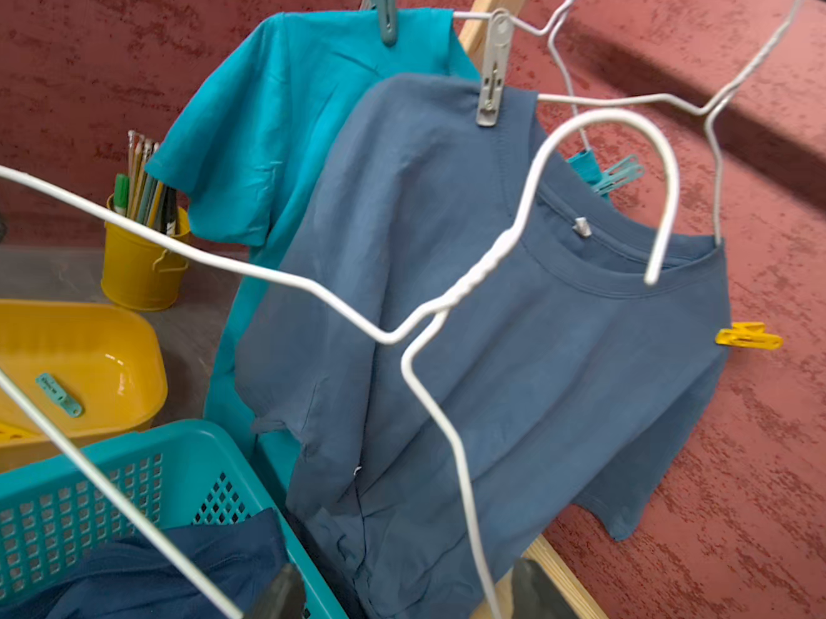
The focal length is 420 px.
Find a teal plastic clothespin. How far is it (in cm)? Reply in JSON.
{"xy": [45, 380], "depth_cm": 42.6}
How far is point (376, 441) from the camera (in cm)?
38.3
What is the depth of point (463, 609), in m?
0.424
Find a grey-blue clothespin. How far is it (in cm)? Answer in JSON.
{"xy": [387, 12], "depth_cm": 30.8}
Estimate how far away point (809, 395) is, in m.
0.400
